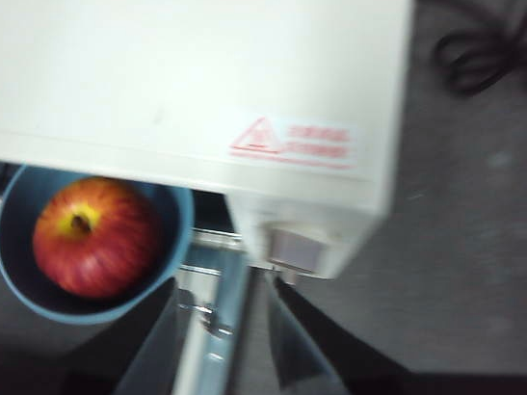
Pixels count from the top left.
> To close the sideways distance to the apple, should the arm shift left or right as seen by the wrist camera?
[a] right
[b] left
b
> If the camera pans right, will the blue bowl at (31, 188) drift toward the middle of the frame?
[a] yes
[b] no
b
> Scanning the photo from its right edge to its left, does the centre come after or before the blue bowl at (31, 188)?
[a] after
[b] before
b
